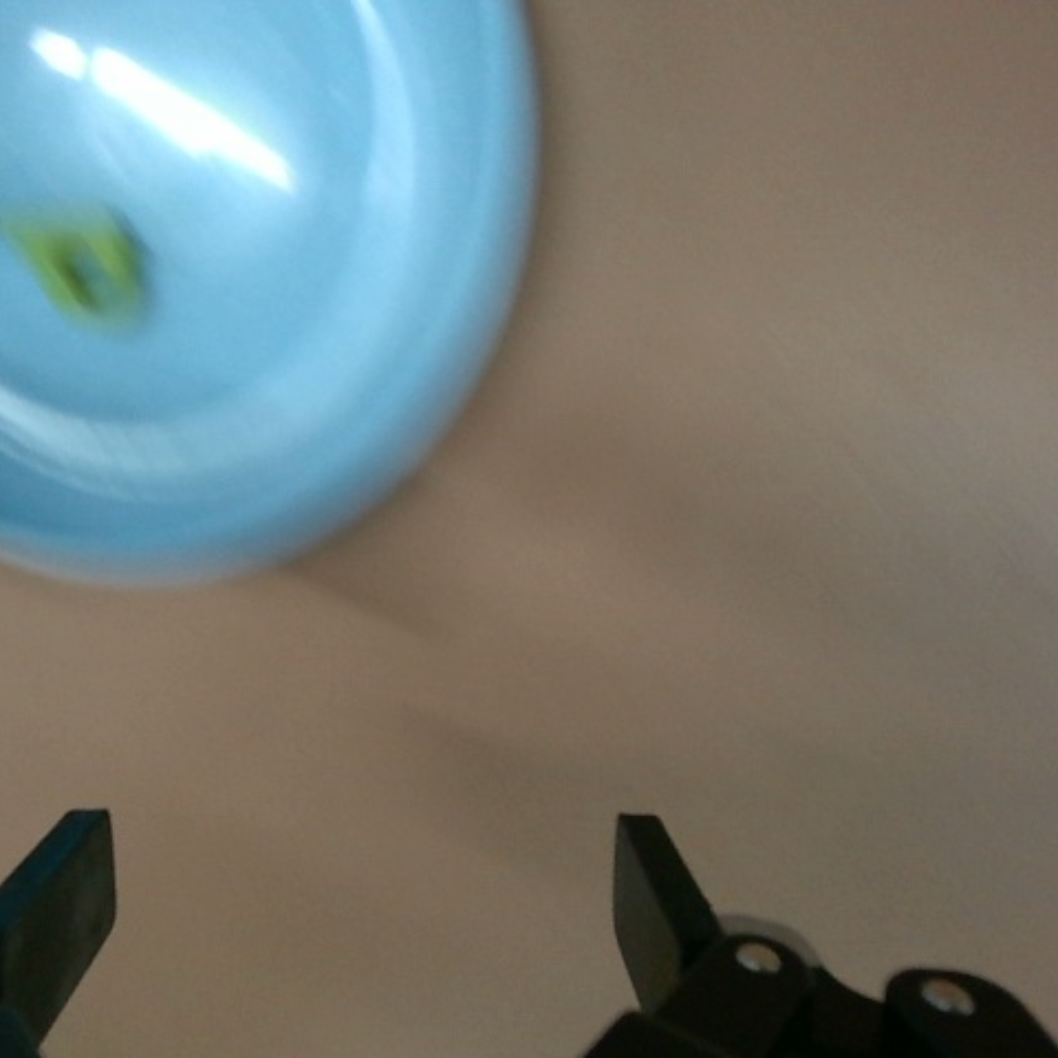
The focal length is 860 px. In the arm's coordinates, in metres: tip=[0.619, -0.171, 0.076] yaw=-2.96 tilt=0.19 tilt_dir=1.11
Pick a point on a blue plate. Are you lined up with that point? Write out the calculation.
Blue plate: pixel (314, 164)
Spot straight below the gripper: (413, 690)
Offset right in the image ≈ -0.020 m
Offset up in the image ≈ 0.138 m
Image right, in the arm's axes = (cos(yaw), sin(yaw)) = (cos(-2.96), sin(-2.96)) = (-0.984, -0.181)
Image up, in the arm's axes = (-sin(yaw), cos(yaw)) = (0.181, -0.984)
Move = offset right × image right + offset up × image up = -0.020 × (-0.984, -0.181) + 0.138 × (0.181, -0.984) = (0.045, -0.132) m
Target = tip + move = (0.619, -0.171) + (0.045, -0.132) = (0.664, -0.303) m
Distance to move = √(0.045² + (-0.132)²) = 0.139 m
Lined up (within 0.02 m)? 0.139 ≥ 0.02, so no
